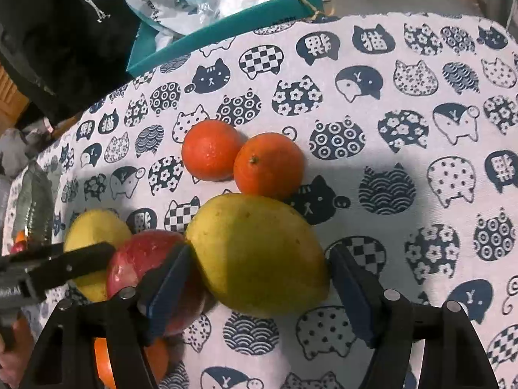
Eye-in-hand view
(1) Estimate the yellow-green mango located at (257, 254)'s real width, not how big it looks in the image. Measure in centimetres. Tell me briefly.
Solution: To grasp the yellow-green mango located at (257, 254), the gripper must open about 6.0 cm.
(2) What depth does the camera see the red apple located at (136, 253) at? Measure in centimetres. Tell me briefly.
Solution: The distance between the lens and the red apple located at (136, 253) is 11.8 cm.
